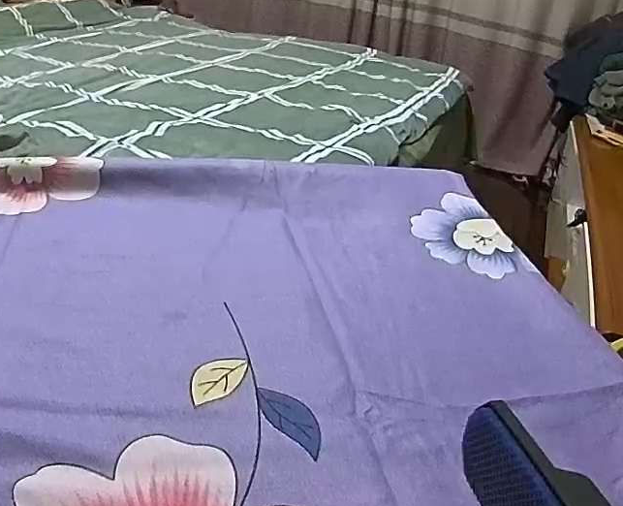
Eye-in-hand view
1. Need depth of point [17, 121] from the camera. Use mm.
About 1181 millimeters from the camera.
2. distance point [596, 185] and point [191, 295]
Use mm.
It comes to 1314 millimeters.
3. Would you say point [596, 185] is behind point [539, 205], depth-wise, from the camera's view? True or false?
false
4. Depth estimate for point [59, 213], please. Use mm.
Looks like 514 millimeters.
5. I want to know how far point [191, 295] is from the camera. Use mm.
I'd say 435 millimeters.
6. i need the depth for point [111, 148]
Use mm.
Around 1105 millimeters.
